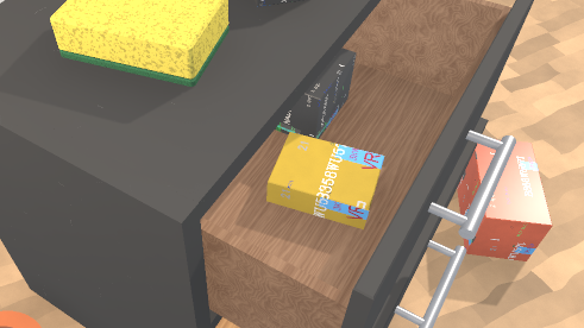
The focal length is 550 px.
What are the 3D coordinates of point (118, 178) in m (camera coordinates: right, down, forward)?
(-0.103, 0.009, 0.318)

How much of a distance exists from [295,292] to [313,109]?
0.222 metres

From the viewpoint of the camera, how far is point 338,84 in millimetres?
547

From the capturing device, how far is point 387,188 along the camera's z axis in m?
0.528

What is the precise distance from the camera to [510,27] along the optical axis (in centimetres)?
47.0

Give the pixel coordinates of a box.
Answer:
(509,206)

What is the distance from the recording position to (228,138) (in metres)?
0.346

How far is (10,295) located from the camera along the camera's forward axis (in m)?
0.610

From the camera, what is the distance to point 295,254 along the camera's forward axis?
47.3 cm

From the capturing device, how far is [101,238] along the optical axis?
380mm

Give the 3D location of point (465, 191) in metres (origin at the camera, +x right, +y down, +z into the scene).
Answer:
(0.212, 0.035, 0.727)

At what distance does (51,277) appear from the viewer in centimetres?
52.7

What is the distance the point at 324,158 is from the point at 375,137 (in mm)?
85
